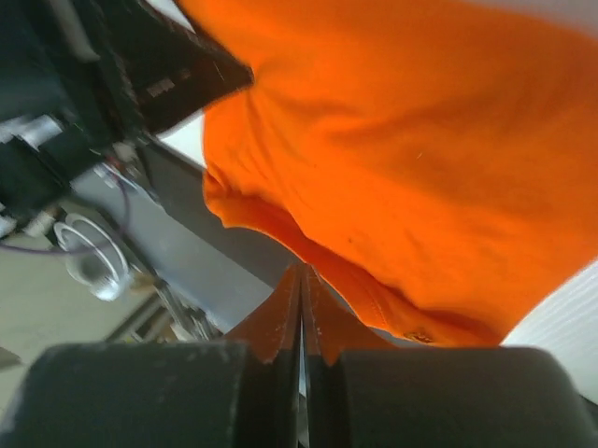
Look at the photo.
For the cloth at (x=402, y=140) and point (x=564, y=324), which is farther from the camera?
point (x=564, y=324)
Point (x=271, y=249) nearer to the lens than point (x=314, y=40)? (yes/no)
no
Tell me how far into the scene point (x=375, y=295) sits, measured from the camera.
roughly 260 millimeters
